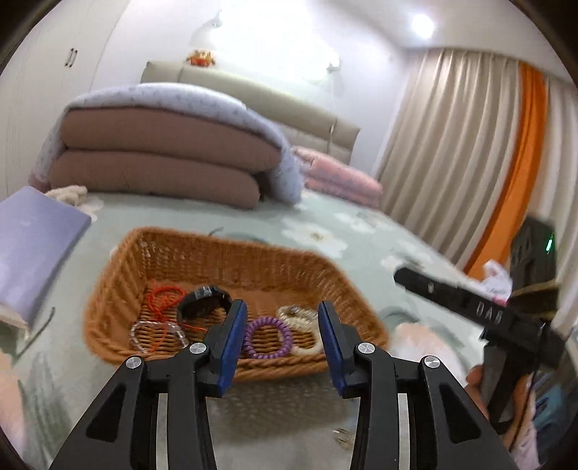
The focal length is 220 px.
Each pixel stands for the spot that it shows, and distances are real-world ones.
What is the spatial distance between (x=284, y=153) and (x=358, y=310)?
0.518 m

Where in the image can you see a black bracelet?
(204, 302)

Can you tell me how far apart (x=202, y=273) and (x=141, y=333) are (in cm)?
11.9

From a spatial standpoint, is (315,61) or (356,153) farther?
(356,153)

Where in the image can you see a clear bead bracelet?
(145, 334)

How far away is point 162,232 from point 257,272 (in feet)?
0.455

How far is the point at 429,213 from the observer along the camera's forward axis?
1.612 metres

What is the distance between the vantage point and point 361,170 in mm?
2245

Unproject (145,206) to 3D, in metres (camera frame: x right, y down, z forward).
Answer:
(-0.312, -0.091, 0.424)

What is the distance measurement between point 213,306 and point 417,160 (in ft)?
7.059

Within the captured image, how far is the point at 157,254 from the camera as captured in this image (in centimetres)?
25.0

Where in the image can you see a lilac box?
(33,250)

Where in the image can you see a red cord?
(164,300)

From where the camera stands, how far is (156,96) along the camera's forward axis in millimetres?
373

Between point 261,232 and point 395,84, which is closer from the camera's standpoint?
point 261,232

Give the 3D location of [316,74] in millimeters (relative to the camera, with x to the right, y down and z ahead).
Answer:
(289, -1554, 1545)

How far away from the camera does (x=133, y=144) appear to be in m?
0.398

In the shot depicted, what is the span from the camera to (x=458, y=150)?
131.0 centimetres

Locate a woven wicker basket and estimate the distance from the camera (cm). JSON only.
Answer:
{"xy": [231, 253], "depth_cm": 28.8}

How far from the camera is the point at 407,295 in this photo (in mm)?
465

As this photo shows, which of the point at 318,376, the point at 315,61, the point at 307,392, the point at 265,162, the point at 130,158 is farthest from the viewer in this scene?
the point at 315,61

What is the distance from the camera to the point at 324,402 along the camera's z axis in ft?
0.612

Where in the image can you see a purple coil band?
(267, 338)
